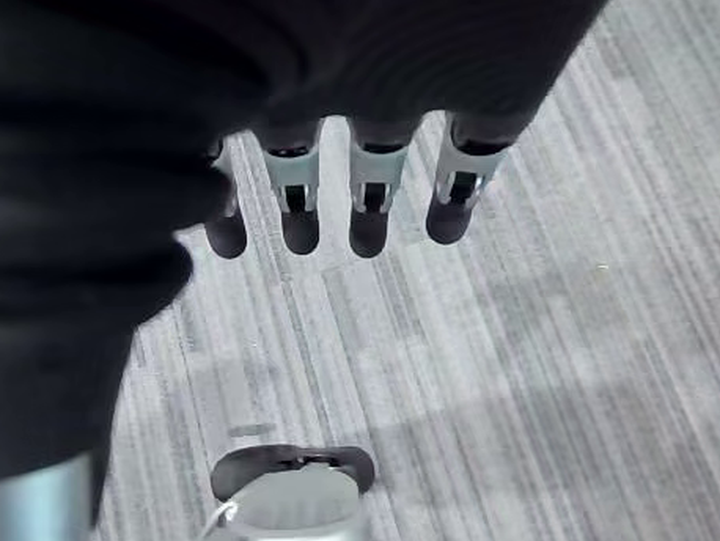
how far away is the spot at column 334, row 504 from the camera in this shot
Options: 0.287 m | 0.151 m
0.287 m
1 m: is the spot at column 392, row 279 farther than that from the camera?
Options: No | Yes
No
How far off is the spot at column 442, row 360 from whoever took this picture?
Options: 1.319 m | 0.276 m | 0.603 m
0.603 m
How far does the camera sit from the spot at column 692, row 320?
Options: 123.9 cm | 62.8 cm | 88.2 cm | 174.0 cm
62.8 cm
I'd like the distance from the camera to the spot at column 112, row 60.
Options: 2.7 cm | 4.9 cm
4.9 cm
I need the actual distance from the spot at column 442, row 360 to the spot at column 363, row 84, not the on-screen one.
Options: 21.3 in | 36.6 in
21.3 in
